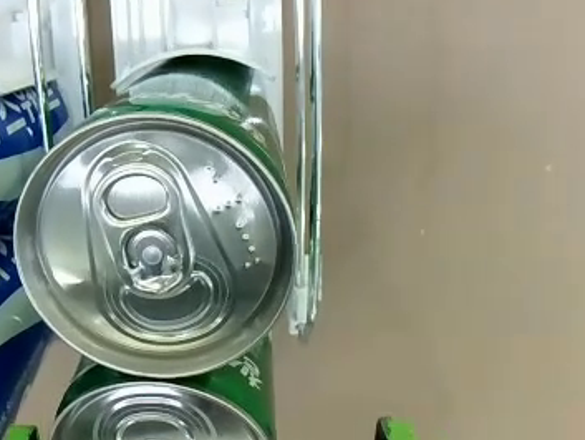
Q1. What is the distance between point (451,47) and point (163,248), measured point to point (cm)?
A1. 17.3 cm

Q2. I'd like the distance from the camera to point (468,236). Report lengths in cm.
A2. 26.2 cm

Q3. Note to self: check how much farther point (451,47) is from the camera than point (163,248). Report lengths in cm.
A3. 13.0 cm

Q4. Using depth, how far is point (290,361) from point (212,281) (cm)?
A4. 18.4 cm

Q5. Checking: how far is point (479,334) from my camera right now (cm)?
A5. 28.1 cm

